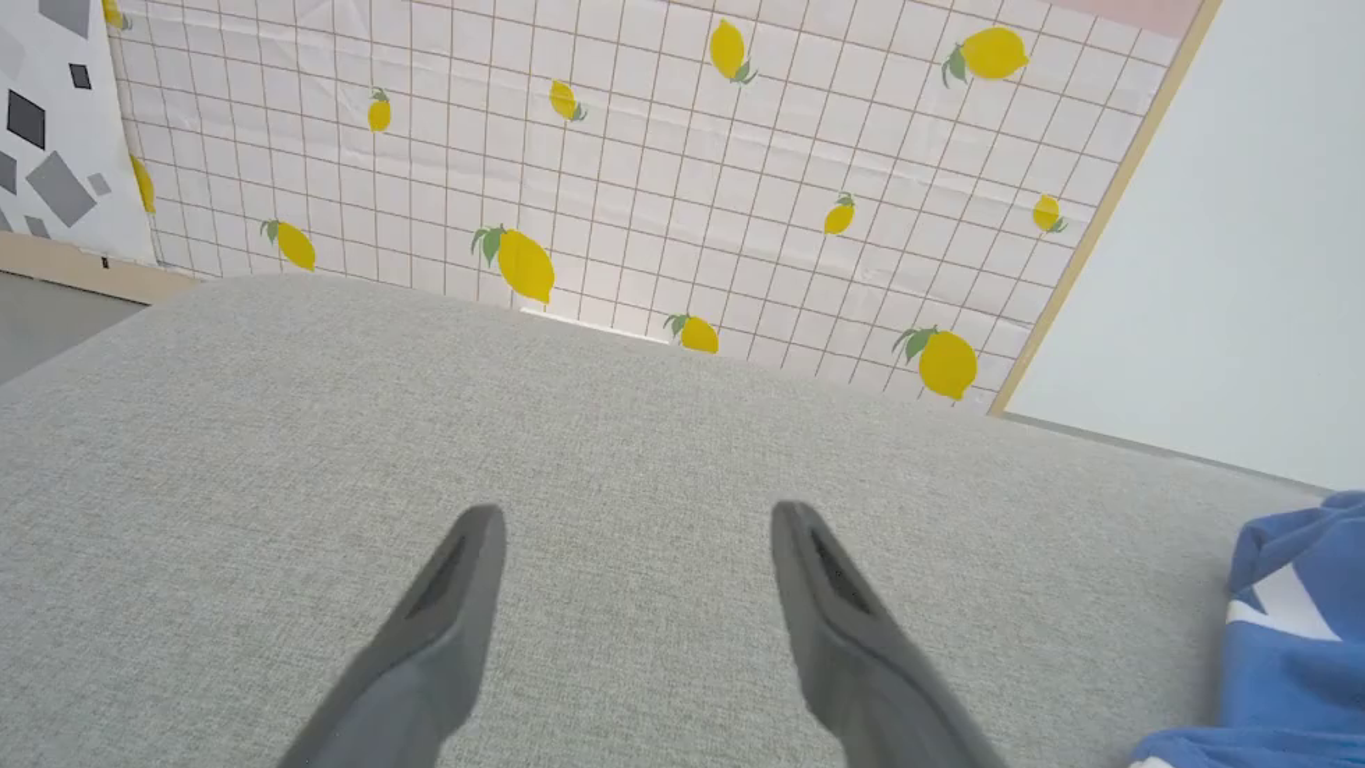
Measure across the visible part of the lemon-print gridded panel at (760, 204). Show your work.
Real span ~ 123.3 cm
Edge pixels: (156, 204), (1110, 204)
Span in the image = 1110 - 156 = 954 px
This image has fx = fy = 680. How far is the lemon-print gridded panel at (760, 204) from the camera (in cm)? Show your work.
Distance = focal length * real span / span in the image = 680 * 123.3 / 954 = 87.9 cm
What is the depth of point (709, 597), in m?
0.240
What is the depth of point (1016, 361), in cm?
87.4
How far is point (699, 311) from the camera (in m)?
0.907
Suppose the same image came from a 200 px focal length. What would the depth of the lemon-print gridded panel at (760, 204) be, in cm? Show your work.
Distance = focal length * real span / span in the image = 200 * 123.3 / 954 = 25.8 cm
